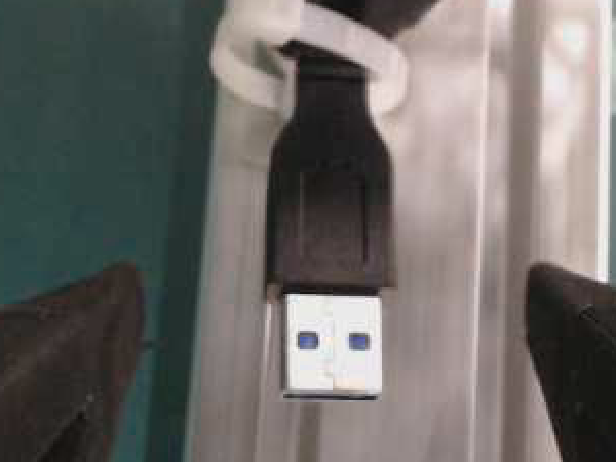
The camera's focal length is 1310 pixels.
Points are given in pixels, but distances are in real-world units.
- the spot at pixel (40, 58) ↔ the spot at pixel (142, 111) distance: 20 millimetres
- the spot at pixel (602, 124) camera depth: 190 millimetres
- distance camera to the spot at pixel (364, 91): 158 millimetres
